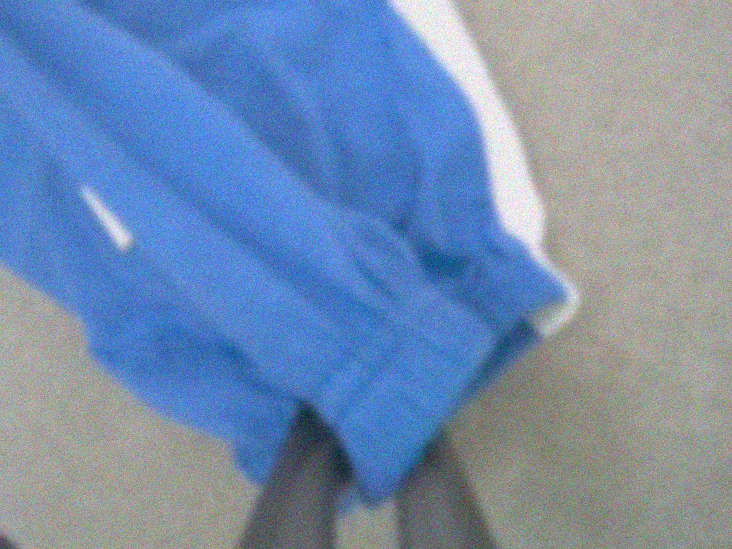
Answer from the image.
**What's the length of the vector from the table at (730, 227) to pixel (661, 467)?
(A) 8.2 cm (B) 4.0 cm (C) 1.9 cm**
A

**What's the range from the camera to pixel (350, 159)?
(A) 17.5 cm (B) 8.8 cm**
A

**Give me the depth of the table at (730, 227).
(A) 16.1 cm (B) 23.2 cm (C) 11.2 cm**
A

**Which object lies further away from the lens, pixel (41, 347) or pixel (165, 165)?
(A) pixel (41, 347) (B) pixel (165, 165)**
A

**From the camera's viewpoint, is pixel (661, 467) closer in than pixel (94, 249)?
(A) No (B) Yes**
B

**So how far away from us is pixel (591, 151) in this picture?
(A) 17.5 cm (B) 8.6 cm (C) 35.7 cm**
A

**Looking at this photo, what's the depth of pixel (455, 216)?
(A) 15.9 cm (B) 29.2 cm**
A

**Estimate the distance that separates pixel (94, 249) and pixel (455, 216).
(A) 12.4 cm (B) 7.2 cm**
A

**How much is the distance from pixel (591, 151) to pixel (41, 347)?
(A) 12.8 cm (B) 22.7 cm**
B

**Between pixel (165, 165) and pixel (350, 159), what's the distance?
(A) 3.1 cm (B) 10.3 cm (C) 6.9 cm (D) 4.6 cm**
C

